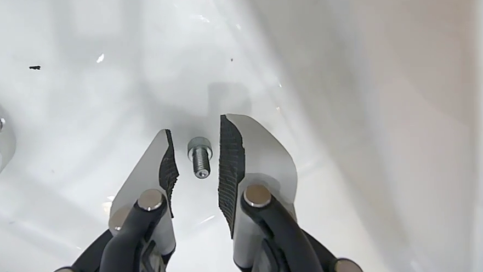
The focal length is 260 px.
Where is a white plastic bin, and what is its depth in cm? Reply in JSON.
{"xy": [377, 20], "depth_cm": 11.2}
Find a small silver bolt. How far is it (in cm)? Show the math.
Location: (199, 157)
Opposite edges: (200, 136), (200, 179)
Size in pixels = 179 - 136 = 43 px
Real size ≈ 2.2 cm
Distance from the camera = focal length × real size / size in pixels = 260 × 2.2 / 43 = 13.3 cm
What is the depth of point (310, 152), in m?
0.15
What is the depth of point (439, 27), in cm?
11.6
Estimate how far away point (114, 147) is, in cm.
13.6
